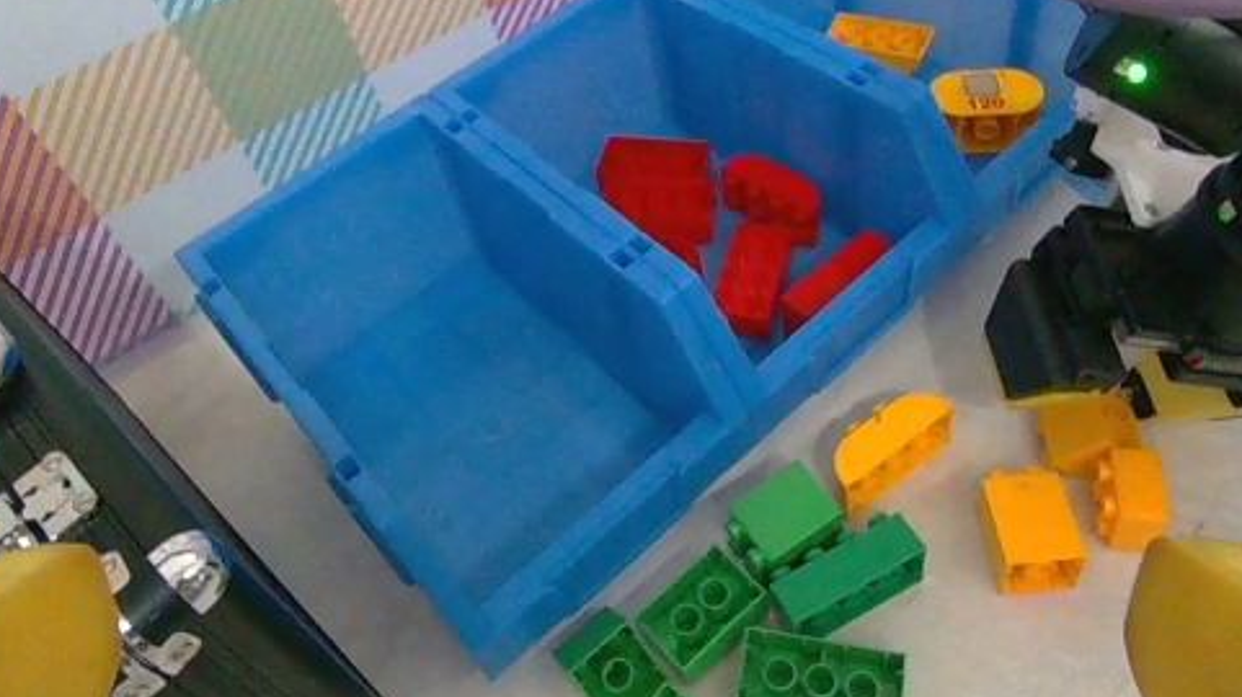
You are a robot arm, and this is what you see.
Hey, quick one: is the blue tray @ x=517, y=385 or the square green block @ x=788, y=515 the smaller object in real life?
square green block

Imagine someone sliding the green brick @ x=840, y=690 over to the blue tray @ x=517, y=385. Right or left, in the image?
left

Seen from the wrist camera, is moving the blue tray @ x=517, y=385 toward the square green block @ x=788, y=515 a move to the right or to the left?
right

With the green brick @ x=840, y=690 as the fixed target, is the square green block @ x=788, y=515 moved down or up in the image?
down

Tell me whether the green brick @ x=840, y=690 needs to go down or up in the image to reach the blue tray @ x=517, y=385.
up

